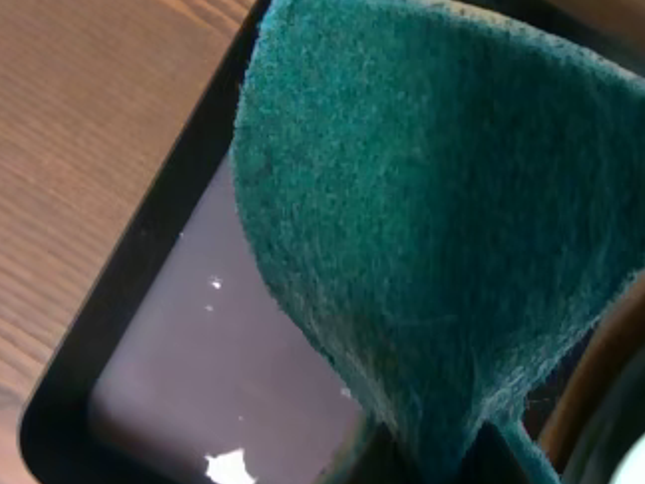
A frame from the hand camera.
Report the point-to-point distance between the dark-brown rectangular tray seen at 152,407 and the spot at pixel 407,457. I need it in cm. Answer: roughly 24.9 cm
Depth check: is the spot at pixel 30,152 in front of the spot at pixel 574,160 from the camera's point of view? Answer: no
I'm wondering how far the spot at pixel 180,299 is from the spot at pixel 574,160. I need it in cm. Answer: roughly 25.5 cm
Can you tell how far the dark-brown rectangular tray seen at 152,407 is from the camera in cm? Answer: roughly 31.2 cm
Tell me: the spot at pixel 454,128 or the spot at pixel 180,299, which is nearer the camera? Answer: the spot at pixel 454,128
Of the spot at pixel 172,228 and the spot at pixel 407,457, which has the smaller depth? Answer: the spot at pixel 407,457
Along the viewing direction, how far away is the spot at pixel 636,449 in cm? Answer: roughly 26.9 cm
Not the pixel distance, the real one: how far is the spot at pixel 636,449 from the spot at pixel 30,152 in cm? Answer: roughly 30.7 cm
